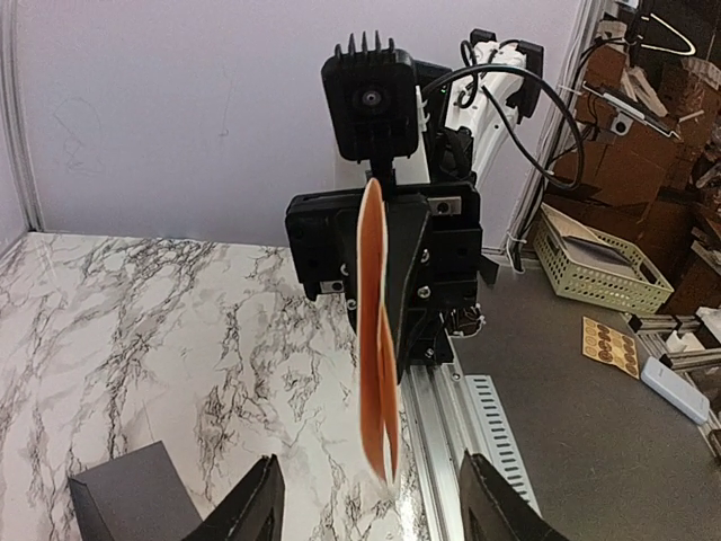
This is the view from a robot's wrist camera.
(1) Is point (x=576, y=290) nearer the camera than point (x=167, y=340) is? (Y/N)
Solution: N
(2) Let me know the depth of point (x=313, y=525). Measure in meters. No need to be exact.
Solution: 0.29 m
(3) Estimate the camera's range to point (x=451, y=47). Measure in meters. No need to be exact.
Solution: 0.53 m
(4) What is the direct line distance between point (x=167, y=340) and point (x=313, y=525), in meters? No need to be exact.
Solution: 0.28 m
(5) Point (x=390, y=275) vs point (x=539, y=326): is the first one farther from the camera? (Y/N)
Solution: N
